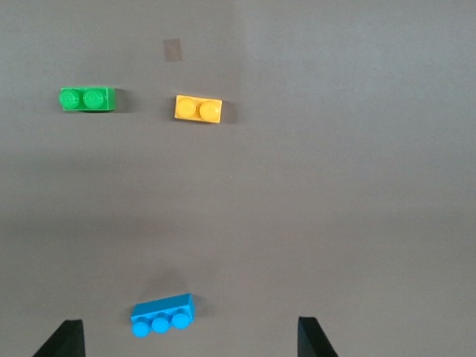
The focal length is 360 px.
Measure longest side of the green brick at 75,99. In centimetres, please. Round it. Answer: 7 centimetres
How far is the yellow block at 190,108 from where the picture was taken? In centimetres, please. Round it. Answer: 49 centimetres
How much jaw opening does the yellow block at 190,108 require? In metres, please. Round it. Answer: 0.03 metres
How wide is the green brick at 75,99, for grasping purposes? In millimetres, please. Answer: 31 millimetres
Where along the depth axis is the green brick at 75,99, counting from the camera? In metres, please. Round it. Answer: 0.48 metres
